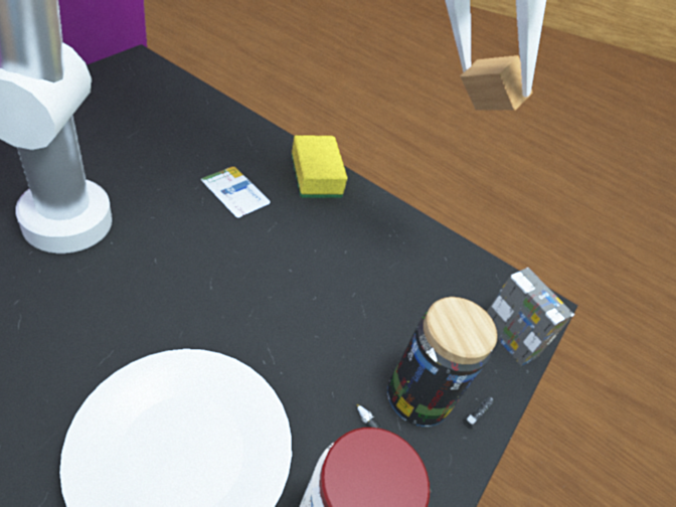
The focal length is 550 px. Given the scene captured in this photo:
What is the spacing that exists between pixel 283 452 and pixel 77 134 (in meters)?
0.534

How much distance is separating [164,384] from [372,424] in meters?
0.206

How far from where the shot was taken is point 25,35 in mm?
449

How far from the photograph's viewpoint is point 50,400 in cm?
50.7

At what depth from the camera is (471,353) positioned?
1.517 feet

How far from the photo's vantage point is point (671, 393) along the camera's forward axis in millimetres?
1572

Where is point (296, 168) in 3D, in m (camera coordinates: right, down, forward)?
(-0.059, -0.120, 0.777)

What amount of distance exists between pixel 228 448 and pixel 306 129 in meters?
1.720

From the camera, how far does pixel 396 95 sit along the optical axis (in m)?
2.380

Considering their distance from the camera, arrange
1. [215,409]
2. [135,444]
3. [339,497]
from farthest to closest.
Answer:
[215,409]
[135,444]
[339,497]

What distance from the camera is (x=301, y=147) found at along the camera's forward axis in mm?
769

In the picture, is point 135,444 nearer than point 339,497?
No

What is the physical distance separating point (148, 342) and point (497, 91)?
413mm

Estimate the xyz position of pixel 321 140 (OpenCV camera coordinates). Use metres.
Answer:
(-0.024, -0.163, 0.788)

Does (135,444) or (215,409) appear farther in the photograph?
(215,409)

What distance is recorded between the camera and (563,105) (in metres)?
2.588

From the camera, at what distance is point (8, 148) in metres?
0.715

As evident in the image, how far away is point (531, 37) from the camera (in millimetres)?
398

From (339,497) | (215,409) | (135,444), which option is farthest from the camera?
(215,409)

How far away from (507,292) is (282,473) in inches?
12.29

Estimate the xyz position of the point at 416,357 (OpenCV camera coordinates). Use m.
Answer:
(0.071, 0.094, 0.496)

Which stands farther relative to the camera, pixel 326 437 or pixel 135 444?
pixel 326 437

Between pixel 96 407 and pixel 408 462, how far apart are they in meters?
0.286
